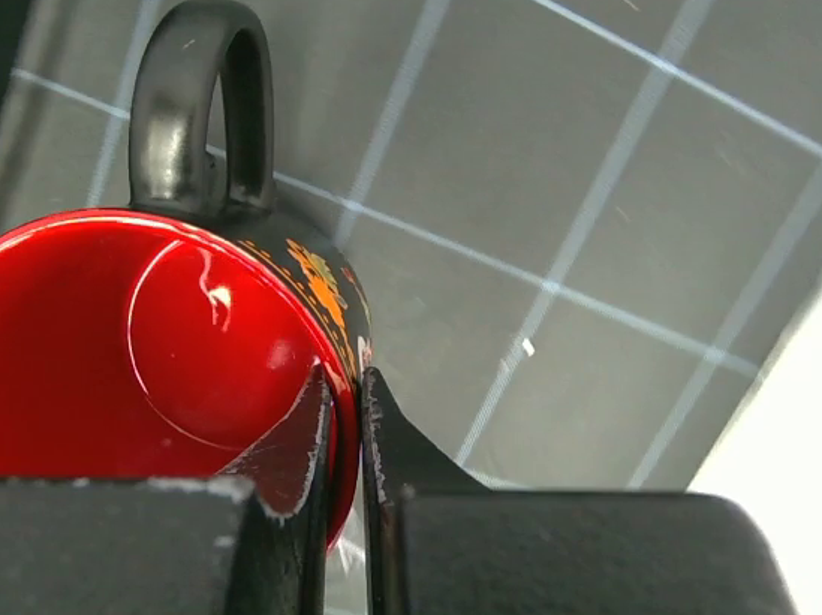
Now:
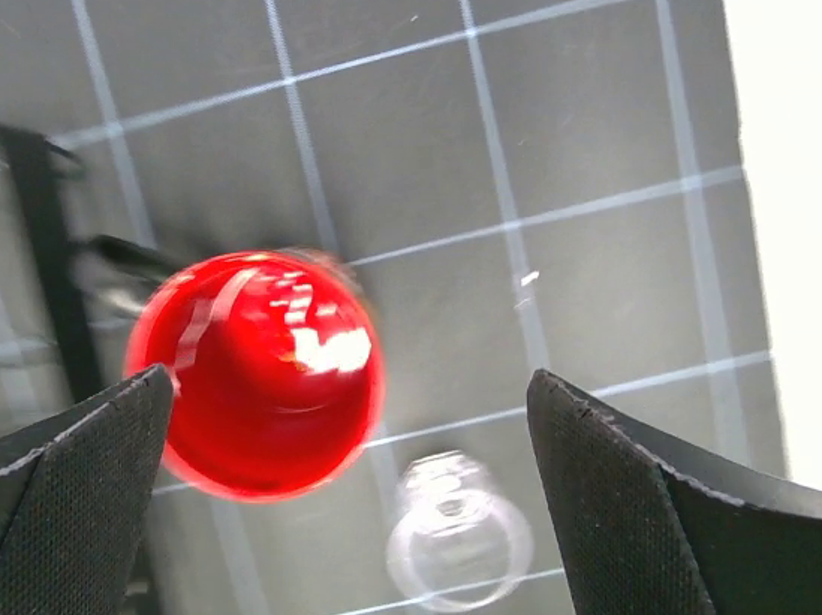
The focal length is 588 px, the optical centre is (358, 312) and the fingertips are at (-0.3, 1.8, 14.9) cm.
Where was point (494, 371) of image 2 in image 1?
[431, 409]
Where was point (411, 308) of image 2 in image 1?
[398, 300]
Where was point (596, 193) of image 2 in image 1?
[641, 310]
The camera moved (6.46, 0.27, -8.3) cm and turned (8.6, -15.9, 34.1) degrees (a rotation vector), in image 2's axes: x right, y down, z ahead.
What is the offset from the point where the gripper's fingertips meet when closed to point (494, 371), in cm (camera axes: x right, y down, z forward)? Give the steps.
Match in image 1: (431, 409)
Lens distortion: small
Corrected for the turn = (431, 409) rotated by (-8.6, 15.9, -34.1) degrees = (679, 394)
Parallax in x = 679 − 494 = 185 px
Pixels from centre = 679 − 358 = 321 px
Depth = (focal length × move right − pixels from centre × move ahead) ÷ parallax = (588 × 6.46 − 321 × (-8.3)) ÷ 185 = (3798.48 − (-2664.3)) ÷ 185 = 6462.78 ÷ 185 = 34.9 cm
Right of the camera = (x − centre x) × depth ÷ focal length = (494 − 358) × 34.9 ÷ 588 = 8.1 cm
Down from the camera = (y − centre y) × depth ÷ focal length = (371 − 312) × 34.9 ÷ 588 = 3.5 cm
Offset = (right, down, depth) − fingertips = (8.1, 3.5, 34.9) − (-0.3, 1.8, 14.9) = (8.4, 1.7, 20.0) cm
Is that point where the fingertips would close? no
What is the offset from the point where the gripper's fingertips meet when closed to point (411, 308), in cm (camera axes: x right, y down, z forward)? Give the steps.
Match in image 1: (398, 300)
Lens distortion: small
Corrected for the turn = (398, 300) rotated by (-8.6, 15.9, -34.1) degrees = (572, 314)
Parallax in x = 572 − 411 = 161 px
Pixels from centre = 572 − 358 = 214 px
Depth = (focal length × move right − pixels from centre × move ahead) ÷ parallax = (588 × 6.46 − 214 × (-8.3)) ÷ 161 = (3798.48 − (-1776.2)) ÷ 161 = 5574.68 ÷ 161 = 34.6 cm
Right of the camera = (x − centre x) × depth ÷ focal length = (411 − 358) × 34.6 ÷ 588 = 3.1 cm
Down from the camera = (y − centre y) × depth ÷ focal length = (308 − 312) × 34.6 ÷ 588 = -0.2 cm
Offset = (right, down, depth) − fingertips = (3.1, -0.2, 34.6) − (-0.3, 1.8, 14.9) = (3.4, -2.0, 19.7) cm
Is that point where the fingertips would close? no
